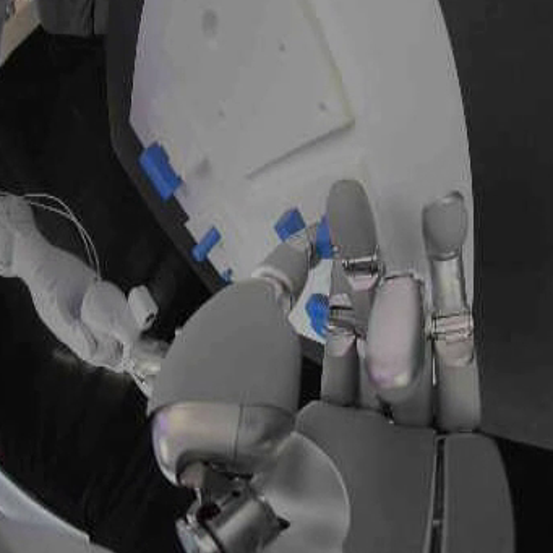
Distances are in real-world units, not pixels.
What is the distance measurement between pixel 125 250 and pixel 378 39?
4.111ft

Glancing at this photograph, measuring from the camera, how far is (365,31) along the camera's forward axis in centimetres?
7.3

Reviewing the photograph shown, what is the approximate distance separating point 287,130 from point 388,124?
0.198 feet

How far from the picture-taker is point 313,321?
10.18 inches

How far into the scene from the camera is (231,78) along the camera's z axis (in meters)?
0.13

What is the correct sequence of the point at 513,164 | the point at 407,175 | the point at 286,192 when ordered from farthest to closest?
the point at 286,192, the point at 407,175, the point at 513,164

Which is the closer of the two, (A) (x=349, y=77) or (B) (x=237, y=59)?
(A) (x=349, y=77)

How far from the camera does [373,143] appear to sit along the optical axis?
0.10 m

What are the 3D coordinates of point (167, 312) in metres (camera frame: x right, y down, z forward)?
(-0.664, 0.168, 1.291)

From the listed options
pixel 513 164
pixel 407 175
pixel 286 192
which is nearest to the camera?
pixel 513 164

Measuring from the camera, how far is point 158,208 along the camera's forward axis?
54.3cm

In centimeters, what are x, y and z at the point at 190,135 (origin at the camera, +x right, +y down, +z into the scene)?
(-9.0, -11.2, 20.4)

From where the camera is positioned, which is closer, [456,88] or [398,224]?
[456,88]

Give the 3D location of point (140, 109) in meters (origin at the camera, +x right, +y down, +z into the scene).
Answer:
(-0.192, -0.177, 0.248)

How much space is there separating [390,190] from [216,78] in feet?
0.45

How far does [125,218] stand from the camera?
3.235 ft

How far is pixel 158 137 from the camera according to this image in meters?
0.26

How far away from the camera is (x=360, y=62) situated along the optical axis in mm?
83

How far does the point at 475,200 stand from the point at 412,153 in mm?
41

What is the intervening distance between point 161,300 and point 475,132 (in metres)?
1.40

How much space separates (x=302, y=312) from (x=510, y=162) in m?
0.29

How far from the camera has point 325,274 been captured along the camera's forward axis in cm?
21.6

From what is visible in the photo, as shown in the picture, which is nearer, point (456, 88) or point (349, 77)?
point (456, 88)
